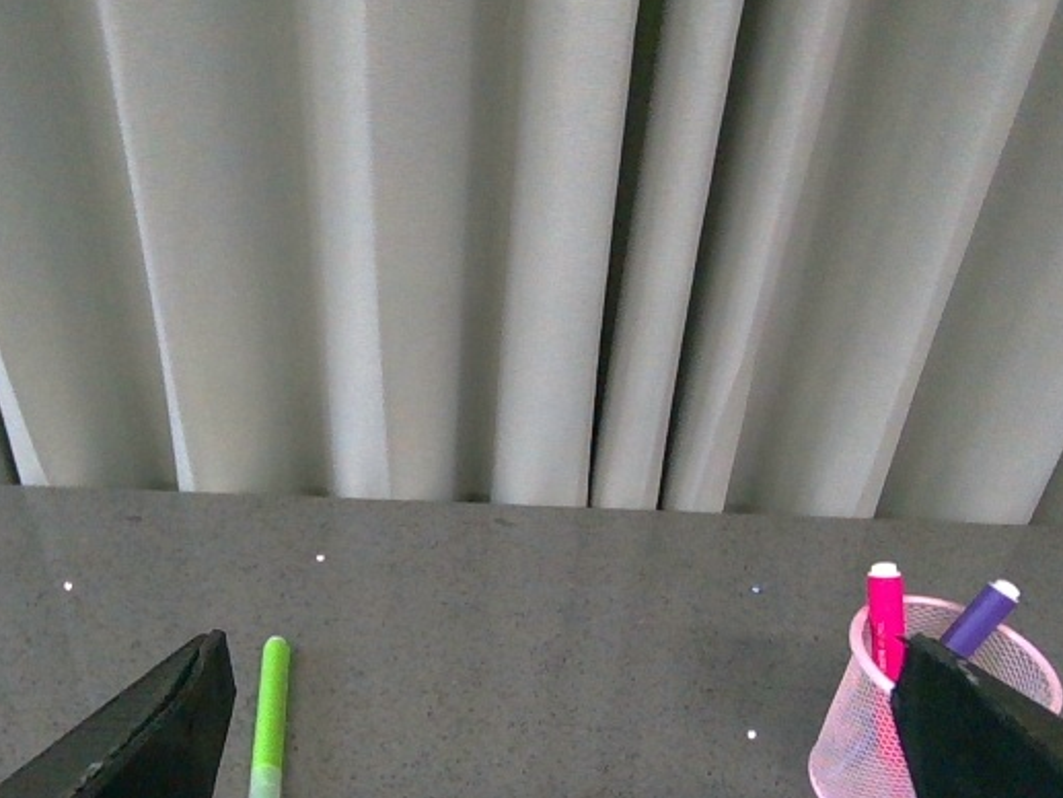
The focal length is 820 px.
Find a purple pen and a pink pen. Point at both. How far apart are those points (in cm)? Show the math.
Purple pen: pixel (1000, 597), depth ≈ 37.1 cm
Pink pen: pixel (885, 587), depth ≈ 36.7 cm
Offset in the image plane ≈ 5.5 cm
Depth offset = 37.1 - 36.7 = 0.4 cm
Straight-line distance = √(offset in the image plane² + depth offset²) = √(5.5² + 0.4²) = 5.5 cm
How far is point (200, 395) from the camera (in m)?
0.610
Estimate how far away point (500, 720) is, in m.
0.463
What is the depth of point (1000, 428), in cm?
64.7
